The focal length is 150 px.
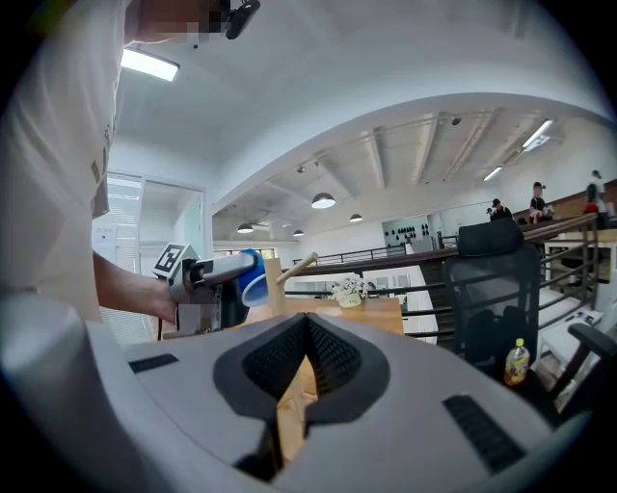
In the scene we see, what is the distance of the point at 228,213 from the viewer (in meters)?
5.596

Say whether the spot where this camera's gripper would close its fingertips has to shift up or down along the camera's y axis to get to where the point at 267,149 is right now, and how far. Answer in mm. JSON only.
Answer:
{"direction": "up", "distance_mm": 1156}

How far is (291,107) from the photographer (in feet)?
4.426

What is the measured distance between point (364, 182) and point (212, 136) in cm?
550.5

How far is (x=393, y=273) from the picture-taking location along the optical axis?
5.675 m

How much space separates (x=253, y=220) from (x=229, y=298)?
6538 millimetres

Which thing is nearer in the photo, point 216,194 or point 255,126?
point 255,126

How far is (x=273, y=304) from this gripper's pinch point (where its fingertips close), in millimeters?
86

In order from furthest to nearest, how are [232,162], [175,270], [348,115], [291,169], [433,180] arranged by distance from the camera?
[433,180]
[291,169]
[232,162]
[348,115]
[175,270]

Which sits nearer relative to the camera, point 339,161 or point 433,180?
point 339,161

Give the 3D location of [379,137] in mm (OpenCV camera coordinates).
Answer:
(1800, -2747, 3093)

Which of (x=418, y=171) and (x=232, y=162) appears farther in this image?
(x=418, y=171)

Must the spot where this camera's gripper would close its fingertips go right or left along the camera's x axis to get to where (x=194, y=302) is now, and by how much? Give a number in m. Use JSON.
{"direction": "left", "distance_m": 0.168}

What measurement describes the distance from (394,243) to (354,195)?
3561 millimetres

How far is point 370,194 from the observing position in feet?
22.079

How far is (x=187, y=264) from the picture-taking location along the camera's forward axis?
18.3 cm

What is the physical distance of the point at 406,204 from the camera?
6072 mm

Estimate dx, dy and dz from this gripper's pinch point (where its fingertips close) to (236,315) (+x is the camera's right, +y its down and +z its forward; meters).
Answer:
(-0.114, 0.067, 0.106)

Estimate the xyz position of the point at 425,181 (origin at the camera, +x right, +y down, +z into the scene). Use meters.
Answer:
(5.110, -2.724, 5.185)

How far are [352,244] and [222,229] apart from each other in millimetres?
5975

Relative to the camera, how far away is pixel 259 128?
1630 millimetres

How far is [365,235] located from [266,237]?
4910mm

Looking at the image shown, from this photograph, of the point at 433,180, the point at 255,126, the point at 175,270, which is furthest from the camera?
the point at 433,180

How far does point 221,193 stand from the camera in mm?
2077

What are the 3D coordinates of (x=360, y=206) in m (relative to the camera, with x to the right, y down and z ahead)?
(2.500, -1.822, 6.957)

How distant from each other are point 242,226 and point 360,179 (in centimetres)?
480.5

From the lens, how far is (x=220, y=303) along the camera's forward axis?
0.688ft
